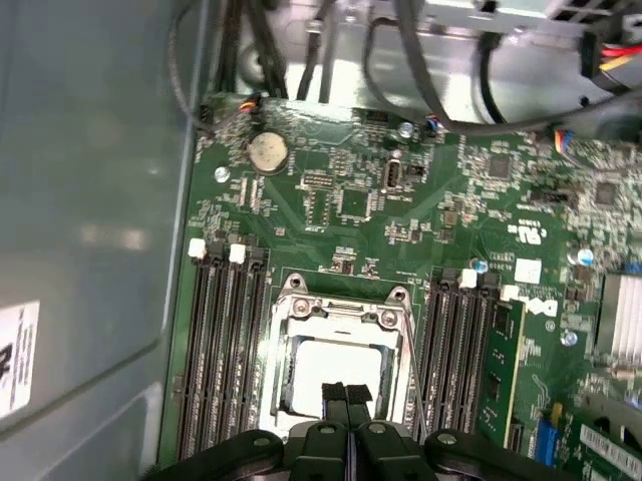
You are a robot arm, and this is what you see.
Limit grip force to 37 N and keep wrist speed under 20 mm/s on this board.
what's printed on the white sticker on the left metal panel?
black barcode-like markings
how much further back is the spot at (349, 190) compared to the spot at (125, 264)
2.0 inches
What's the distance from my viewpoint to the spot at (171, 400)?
8.4 inches
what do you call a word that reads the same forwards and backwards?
It's called a palindrome.
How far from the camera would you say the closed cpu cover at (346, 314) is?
8.1 inches
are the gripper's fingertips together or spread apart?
together
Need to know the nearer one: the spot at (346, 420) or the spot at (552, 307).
the spot at (346, 420)
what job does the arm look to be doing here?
It looks like the gripper is working around the CPU socket on a computer motherboard.
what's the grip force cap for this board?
The grip force is capped at 37 N.
